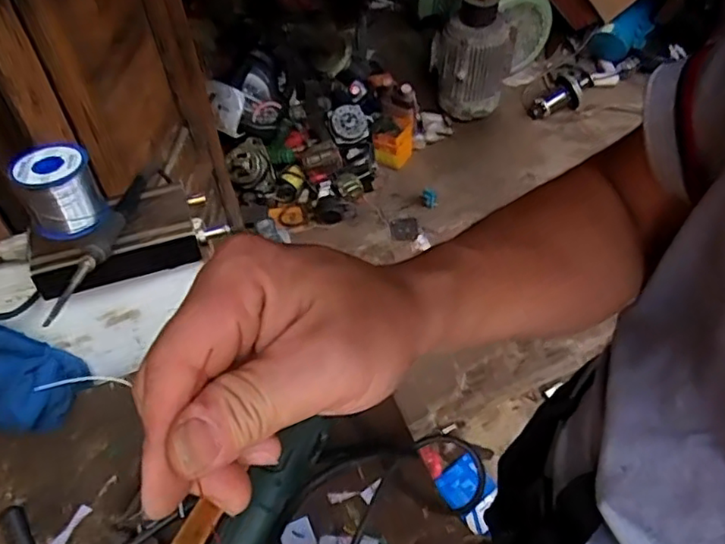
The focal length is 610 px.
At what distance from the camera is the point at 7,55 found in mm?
669

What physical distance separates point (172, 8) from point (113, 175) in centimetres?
31.5

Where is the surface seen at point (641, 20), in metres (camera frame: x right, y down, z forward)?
(0.705, -0.635, 1.517)

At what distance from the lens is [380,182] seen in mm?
1673

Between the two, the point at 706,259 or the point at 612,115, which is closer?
the point at 706,259

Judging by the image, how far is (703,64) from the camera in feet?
0.998

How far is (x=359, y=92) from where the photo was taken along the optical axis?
1.551 meters

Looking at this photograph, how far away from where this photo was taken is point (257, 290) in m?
0.203

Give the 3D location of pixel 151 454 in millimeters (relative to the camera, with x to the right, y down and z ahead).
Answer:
(-63, 54, 181)

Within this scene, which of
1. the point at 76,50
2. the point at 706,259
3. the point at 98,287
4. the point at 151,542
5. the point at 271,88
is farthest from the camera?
the point at 271,88

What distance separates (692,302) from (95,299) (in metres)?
0.503

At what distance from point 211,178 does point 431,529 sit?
39.26 inches

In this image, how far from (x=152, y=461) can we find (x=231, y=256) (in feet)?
0.228

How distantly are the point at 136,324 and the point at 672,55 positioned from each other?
1517 millimetres

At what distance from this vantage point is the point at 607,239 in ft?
1.122

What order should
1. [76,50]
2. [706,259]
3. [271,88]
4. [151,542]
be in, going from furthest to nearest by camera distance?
[271,88]
[76,50]
[151,542]
[706,259]

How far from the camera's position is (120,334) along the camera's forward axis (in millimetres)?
631

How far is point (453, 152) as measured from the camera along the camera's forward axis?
1701 mm

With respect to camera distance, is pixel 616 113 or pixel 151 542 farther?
pixel 616 113

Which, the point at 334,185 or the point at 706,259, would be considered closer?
the point at 706,259

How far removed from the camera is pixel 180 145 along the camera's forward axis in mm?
1159

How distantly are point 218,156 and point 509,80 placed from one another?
33.54 inches

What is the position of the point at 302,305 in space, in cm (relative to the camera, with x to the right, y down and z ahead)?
(-2.0, 1.1, 20.5)
